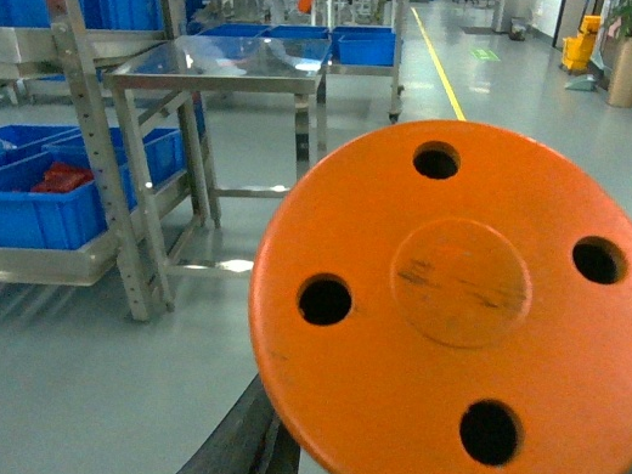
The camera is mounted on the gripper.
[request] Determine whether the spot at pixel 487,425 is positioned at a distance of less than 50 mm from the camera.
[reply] no
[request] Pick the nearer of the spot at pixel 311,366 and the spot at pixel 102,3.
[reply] the spot at pixel 311,366
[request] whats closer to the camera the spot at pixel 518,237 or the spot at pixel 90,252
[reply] the spot at pixel 518,237
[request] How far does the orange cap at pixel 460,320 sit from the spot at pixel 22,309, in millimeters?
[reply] approximately 1958 mm
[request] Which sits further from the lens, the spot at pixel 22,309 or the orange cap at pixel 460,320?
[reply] the spot at pixel 22,309
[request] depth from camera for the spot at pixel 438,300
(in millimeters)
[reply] approximately 77 mm
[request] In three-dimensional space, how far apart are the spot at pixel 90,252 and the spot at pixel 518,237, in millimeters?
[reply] approximately 1431 mm
